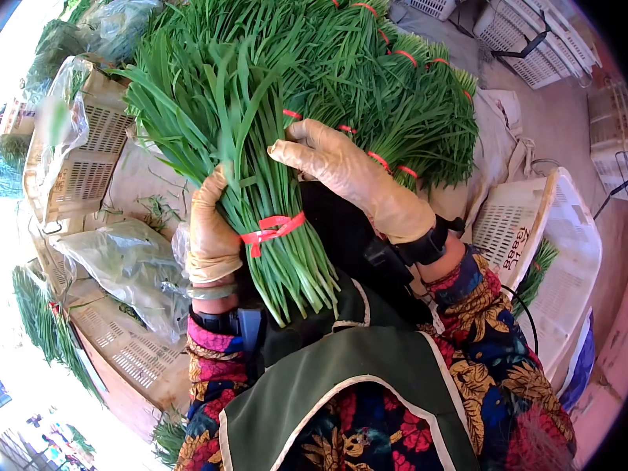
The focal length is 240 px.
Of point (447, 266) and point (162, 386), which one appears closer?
point (447, 266)

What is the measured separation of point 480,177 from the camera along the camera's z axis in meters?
0.658

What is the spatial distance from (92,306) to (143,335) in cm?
26.4

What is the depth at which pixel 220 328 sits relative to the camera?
0.869 ft

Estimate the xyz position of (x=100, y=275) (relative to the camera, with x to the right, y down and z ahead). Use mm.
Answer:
(-744, 136, 588)

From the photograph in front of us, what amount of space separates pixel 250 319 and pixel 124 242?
0.734m

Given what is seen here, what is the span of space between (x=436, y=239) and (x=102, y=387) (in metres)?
1.154

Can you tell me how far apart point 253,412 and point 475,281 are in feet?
0.895

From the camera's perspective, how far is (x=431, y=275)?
0.847ft

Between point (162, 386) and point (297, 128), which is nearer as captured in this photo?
point (297, 128)

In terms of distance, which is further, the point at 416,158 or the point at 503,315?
the point at 416,158

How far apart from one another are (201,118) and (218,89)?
36mm

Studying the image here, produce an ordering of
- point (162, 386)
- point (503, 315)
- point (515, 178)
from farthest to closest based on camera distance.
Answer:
1. point (515, 178)
2. point (162, 386)
3. point (503, 315)

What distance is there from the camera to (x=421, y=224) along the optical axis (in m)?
0.225

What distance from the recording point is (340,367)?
0.540 feet

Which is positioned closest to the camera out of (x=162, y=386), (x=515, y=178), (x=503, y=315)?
(x=503, y=315)

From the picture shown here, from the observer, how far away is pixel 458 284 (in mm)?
236

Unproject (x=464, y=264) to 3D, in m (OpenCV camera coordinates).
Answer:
(0.171, 0.031, 0.234)

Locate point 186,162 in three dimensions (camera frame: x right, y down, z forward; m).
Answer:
(-0.133, -0.079, 0.222)

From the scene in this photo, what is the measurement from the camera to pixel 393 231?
9.67 inches

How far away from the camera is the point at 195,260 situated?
0.801 feet

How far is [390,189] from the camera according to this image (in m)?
0.219

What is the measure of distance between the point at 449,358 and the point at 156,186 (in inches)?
40.57
